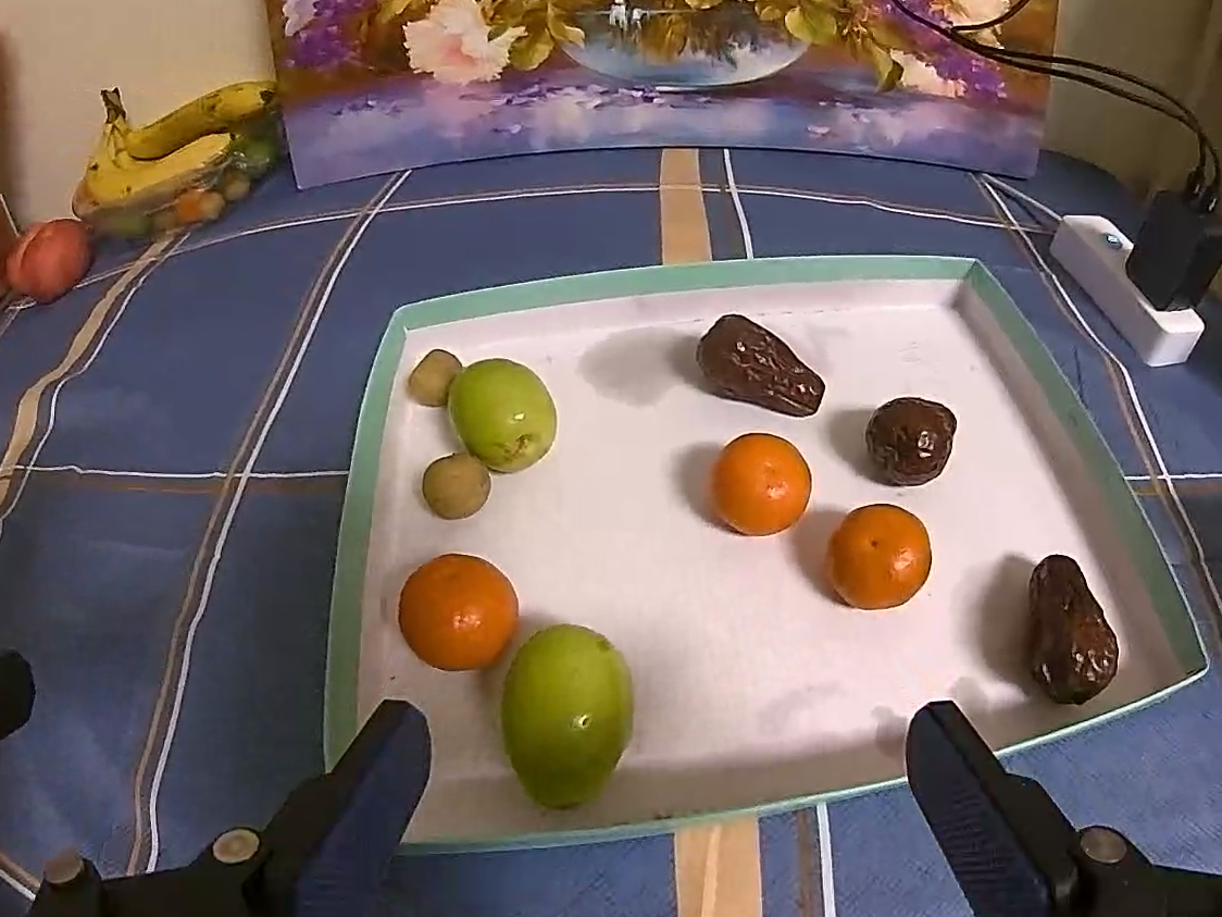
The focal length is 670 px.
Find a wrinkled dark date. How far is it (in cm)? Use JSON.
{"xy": [748, 367], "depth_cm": 25.2}
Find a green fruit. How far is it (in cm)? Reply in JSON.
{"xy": [566, 685], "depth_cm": 17.2}
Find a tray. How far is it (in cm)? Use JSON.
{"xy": [772, 695], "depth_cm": 20.2}
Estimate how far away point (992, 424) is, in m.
0.264
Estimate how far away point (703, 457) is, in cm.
25.4
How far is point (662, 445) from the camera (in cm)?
25.8
